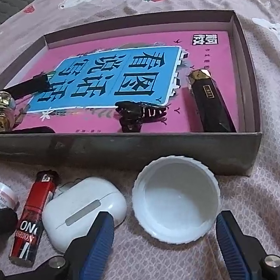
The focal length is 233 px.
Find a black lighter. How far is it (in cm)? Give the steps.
Position in the image: (209, 102)
Endpoints: (197, 108), (223, 98)
Span in the image = √((223 − 197)² + (108 − 98)²) = 28 px
True span ≈ 2.0 cm
Depth = focal length × true span ÷ span in the image = 233 × 2.0 ÷ 28 = 16.6 cm
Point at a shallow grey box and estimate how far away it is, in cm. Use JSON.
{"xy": [108, 151], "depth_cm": 15.0}
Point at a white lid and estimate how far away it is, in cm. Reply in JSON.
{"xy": [177, 204], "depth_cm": 13.4}
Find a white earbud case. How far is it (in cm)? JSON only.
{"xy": [84, 212], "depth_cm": 14.0}
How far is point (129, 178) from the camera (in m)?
0.17
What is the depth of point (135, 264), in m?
0.13
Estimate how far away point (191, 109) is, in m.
0.18
